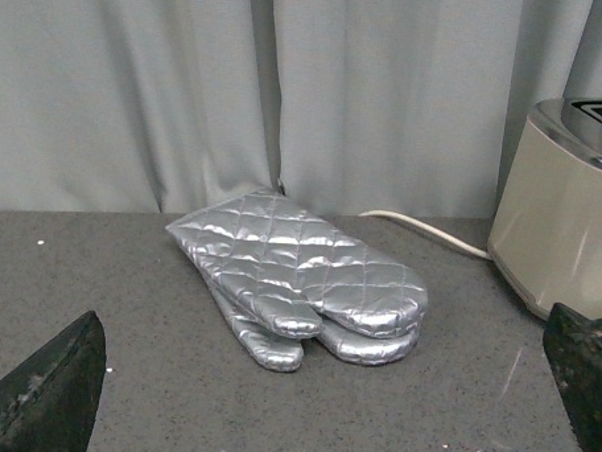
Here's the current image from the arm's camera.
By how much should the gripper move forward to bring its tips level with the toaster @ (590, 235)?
30 cm
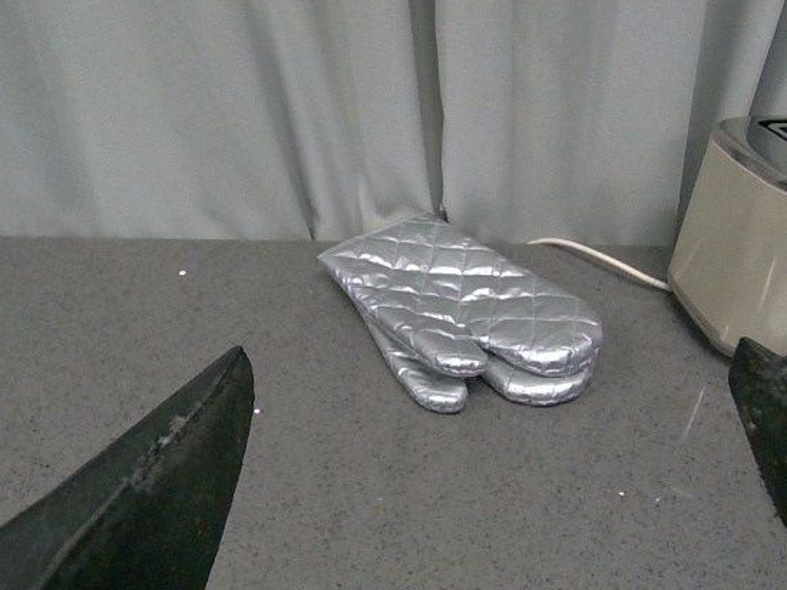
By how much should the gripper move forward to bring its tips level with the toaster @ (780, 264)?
30 cm
